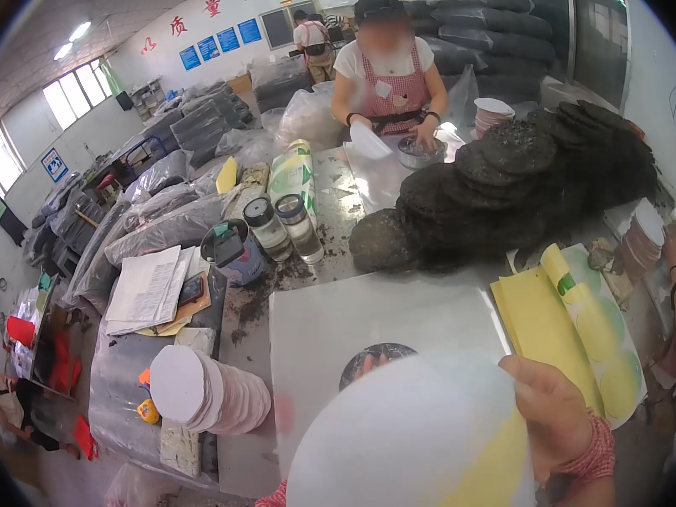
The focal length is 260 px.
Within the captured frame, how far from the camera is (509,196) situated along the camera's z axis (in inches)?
18.23

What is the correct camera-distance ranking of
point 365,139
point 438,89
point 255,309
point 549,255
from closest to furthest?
point 549,255 → point 255,309 → point 365,139 → point 438,89

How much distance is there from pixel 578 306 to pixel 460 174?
42.6 centimetres

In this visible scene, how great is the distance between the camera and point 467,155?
0.553 metres

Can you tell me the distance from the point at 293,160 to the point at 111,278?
3.304 feet

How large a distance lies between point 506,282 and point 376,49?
0.911 m

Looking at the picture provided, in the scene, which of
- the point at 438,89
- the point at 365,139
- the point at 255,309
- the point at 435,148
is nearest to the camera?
the point at 255,309

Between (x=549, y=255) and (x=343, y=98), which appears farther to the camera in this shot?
(x=343, y=98)

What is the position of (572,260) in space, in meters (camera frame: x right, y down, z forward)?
(0.614, 0.017, 0.467)

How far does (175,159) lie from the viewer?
1921 mm

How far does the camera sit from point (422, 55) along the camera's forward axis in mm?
771

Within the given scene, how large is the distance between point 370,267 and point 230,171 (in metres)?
0.642

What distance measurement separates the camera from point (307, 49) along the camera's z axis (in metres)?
2.441

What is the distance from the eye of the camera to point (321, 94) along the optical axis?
5.461ft

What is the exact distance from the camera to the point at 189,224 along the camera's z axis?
820mm

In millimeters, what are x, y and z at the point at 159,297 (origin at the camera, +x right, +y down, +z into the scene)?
(-570, 138, 677)

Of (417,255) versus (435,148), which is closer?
(417,255)

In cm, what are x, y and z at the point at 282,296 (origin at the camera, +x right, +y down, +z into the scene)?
(-13.9, 10.7, 62.9)

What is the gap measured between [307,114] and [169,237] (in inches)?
51.98

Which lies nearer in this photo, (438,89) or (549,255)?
(549,255)

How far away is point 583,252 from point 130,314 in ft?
4.685

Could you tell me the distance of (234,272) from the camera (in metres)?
0.639

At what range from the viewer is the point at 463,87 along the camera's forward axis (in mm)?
1402
